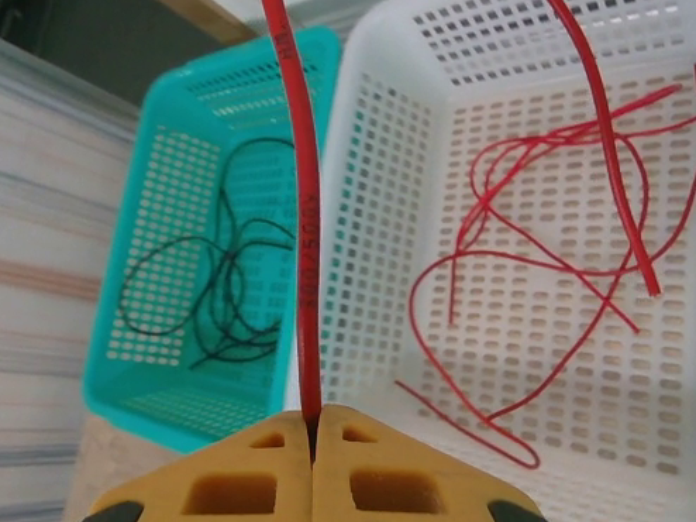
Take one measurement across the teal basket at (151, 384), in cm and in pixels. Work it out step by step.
True span ≈ 35.6 cm
Opposite edges: (172, 448), (247, 45)
Span in the image = √((247 - 172)² + (448 - 45)²) = 410 px
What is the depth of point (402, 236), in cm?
44.3
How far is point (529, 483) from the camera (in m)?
0.339
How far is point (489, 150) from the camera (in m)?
0.442
